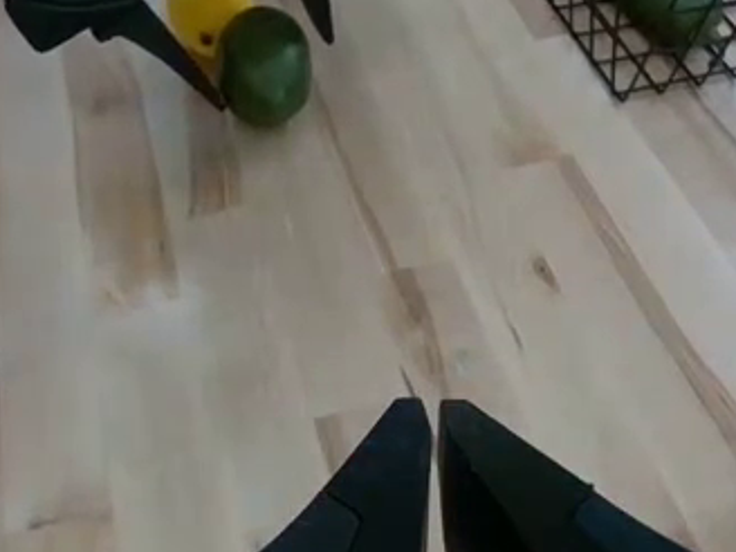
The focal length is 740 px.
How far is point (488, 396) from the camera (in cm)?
32.1
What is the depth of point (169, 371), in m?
0.328
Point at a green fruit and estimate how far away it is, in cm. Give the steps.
Position in the image: (263, 52)
Opposite edges: (265, 7), (265, 126)
Size in the image = 126 - 7 = 119 px
Real size ~ 6.3 cm
Distance from the camera = focal length * real size / size in the image = 740 * 6.3 / 119 = 39.2 cm
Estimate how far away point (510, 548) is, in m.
0.069
